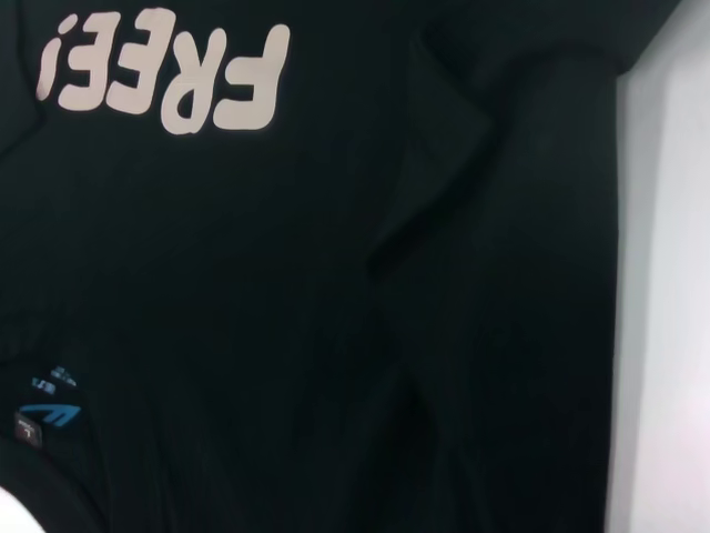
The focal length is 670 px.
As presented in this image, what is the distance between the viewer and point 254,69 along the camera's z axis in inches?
11.77

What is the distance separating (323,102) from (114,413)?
16.0 cm

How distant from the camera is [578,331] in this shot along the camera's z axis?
0.21m

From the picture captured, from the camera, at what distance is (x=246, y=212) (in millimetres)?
283

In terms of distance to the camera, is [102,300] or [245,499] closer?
[245,499]

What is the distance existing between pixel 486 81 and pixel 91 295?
20.4 centimetres

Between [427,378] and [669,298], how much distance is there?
0.08 meters

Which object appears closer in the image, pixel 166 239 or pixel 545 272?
pixel 545 272

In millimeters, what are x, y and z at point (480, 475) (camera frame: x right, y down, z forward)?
(37, 65, 210)

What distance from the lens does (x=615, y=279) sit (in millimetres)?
204

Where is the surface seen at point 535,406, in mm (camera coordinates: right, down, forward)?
(53, 42, 207)

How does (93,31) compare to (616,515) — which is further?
(93,31)

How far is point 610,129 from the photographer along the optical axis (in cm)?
21.1

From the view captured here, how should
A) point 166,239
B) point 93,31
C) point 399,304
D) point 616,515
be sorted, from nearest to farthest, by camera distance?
point 616,515
point 399,304
point 166,239
point 93,31

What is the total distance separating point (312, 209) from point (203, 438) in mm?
99

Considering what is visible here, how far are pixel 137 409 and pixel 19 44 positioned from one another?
0.801ft

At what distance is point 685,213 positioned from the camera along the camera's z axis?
0.652 feet

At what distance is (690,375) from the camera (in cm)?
18.8

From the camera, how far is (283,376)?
25.4 cm

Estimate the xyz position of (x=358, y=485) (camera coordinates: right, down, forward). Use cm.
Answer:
(-0.1, 7.3, 22.7)

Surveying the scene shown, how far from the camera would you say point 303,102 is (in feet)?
0.92

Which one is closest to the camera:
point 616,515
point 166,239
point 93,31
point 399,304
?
point 616,515
